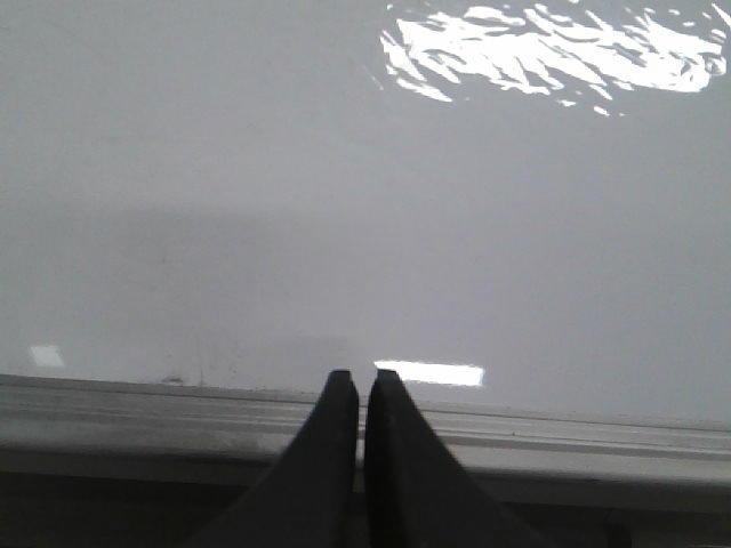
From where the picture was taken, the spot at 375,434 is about 0.095 meters away.
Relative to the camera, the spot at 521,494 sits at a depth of 0.176 meters.
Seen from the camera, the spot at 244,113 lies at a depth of 0.184 meters.
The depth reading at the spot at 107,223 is 0.179 meters.
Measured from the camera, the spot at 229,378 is 0.176 meters away.
